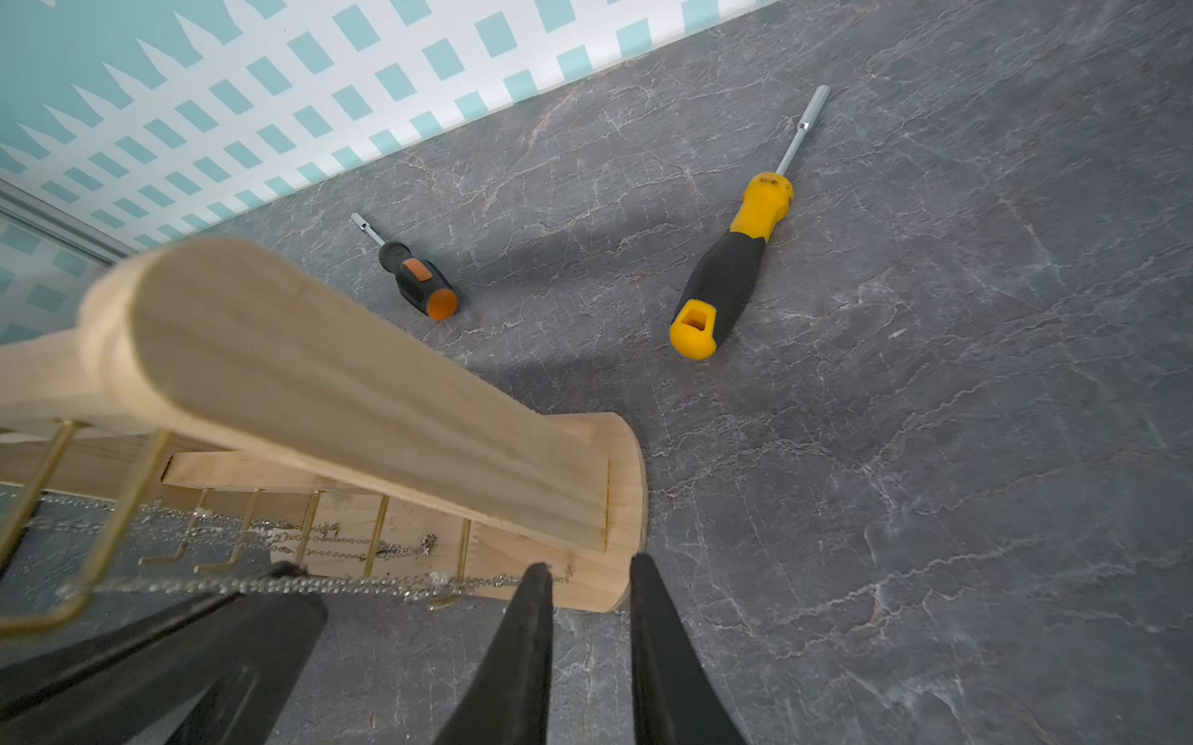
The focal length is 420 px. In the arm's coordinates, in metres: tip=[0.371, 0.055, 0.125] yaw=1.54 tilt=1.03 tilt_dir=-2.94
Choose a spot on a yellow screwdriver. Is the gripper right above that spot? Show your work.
Yellow screwdriver: pixel (731, 271)
Spot straight below the gripper: (682, 607)
Error right in the image: about 0.048 m
Error up in the image: about 0.145 m
Image right, in the arm's axes = (cos(yaw), sin(yaw)) = (cos(1.54), sin(1.54)) = (0.031, 1.000)
Image up, in the arm's axes = (-sin(yaw), cos(yaw)) = (-1.000, 0.031)
Move = error right * image right + error up * image up = 0.048 * (0.031, 1.000) + 0.145 * (-1.000, 0.031) = (-0.144, 0.052) m
New position = tip + move = (0.371, 0.055) + (-0.144, 0.052) = (0.227, 0.107) m
Length of the move = sqrt((-0.144)^2 + 0.052^2) = 0.153 m
Lined up (within 0.02 m)? 0.153 >= 0.02, so no
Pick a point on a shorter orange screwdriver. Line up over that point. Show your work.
Shorter orange screwdriver: pixel (415, 280)
Spot straight below the gripper: (682, 607)
Error right in the image: about -0.165 m
Error up in the image: about 0.195 m
Image right, in the arm's axes = (cos(yaw), sin(yaw)) = (cos(1.54), sin(1.54)) = (0.031, 1.000)
Image up, in the arm's axes = (-sin(yaw), cos(yaw)) = (-1.000, 0.031)
Move = error right * image right + error up * image up = -0.165 * (0.031, 1.000) + 0.195 * (-1.000, 0.031) = (-0.200, -0.159) m
New position = tip + move = (0.371, 0.055) + (-0.200, -0.159) = (0.171, -0.104) m
Length of the move = sqrt((-0.200)^2 + (-0.159)^2) = 0.256 m
Lined up already (within 0.02 m)? 0.256 >= 0.02, so no
